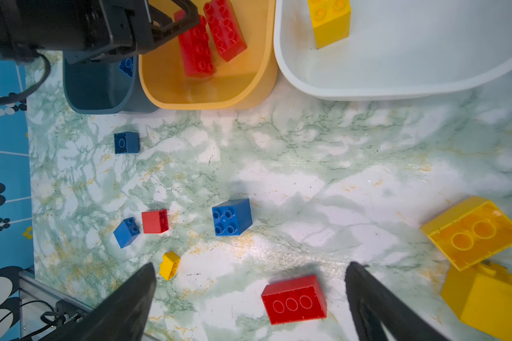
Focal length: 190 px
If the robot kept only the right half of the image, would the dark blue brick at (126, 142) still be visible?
no
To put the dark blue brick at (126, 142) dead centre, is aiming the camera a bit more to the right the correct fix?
no
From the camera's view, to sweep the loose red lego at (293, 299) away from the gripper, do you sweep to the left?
no
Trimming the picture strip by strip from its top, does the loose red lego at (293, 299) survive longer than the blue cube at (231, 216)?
yes
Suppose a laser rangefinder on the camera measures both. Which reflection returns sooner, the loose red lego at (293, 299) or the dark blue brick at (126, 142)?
the loose red lego
